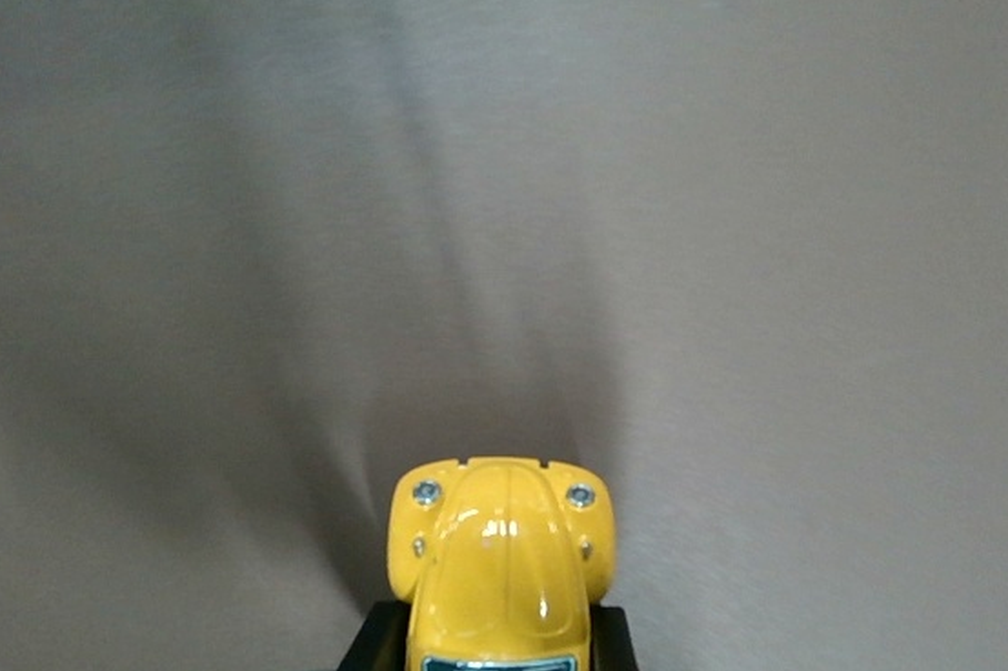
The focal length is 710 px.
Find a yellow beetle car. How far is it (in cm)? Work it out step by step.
Position in the image: (497, 540)
Opposite edges: (408, 645), (588, 645)
Size in pixels = 588 − 408 = 180 px
Real size ≈ 3.5 cm
Depth = focal length × real size / size in pixels = 710 × 3.5 / 180 = 13.8 cm
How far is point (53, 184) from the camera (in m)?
0.141
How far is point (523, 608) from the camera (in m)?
0.135
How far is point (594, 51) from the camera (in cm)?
14.6
